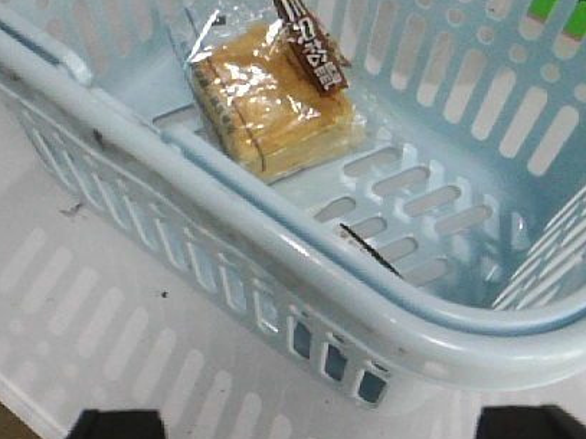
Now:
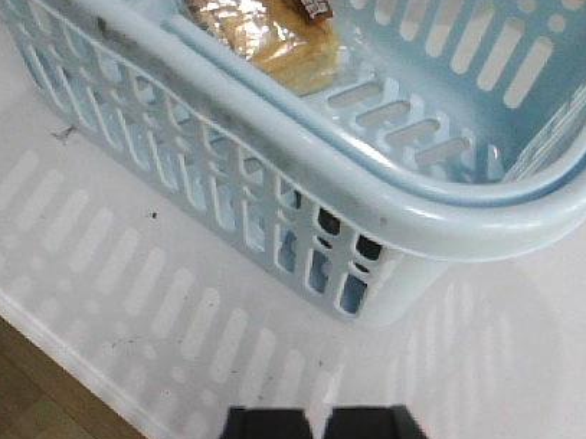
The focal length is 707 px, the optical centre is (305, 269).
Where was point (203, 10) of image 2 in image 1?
[214, 84]
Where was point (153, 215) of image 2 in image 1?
[163, 294]
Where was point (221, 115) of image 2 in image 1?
[225, 232]
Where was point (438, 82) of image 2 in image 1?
[458, 148]
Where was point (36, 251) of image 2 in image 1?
[42, 335]
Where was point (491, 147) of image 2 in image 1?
[515, 215]
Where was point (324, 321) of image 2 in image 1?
[343, 406]
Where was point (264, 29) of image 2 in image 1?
[276, 102]
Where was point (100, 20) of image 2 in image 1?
[96, 133]
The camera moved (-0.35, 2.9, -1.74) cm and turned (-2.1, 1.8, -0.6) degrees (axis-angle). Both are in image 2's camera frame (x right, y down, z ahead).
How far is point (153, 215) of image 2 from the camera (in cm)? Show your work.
Match in image 1: (163, 294)
Lens distortion: small
With the camera's turn undone = (163, 294) rotated by (2.1, -1.8, 0.6) degrees = (140, 267)
Disparity in y = 267 - 215 = 52 px
Pixels from centre = 267 - 269 = -2 px
Depth = (focal length * move down - pixels from centre * move ahead) / disparity = (707 * 2.9 - (-2) * (-1.74)) / 52 = (2050.3 - 3.48) / 52 = 2046.82 / 52 = 39.4 cm
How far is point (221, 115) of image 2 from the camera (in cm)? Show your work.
Match in image 1: (225, 232)
Lens distortion: small
With the camera's turn undone = (225, 232) rotated by (2.1, -1.8, 0.6) degrees = (203, 205)
Disparity in y = 205 - 115 = 90 px
Pixels from centre = 205 - 269 = -64 px
Depth = (focal length * move down - pixels from centre * move ahead) / disparity = (707 * 2.9 - (-64) * (-1.74)) / 90 = (2050.3 - 111.36) / 90 = 1938.94 / 90 = 21.5 cm
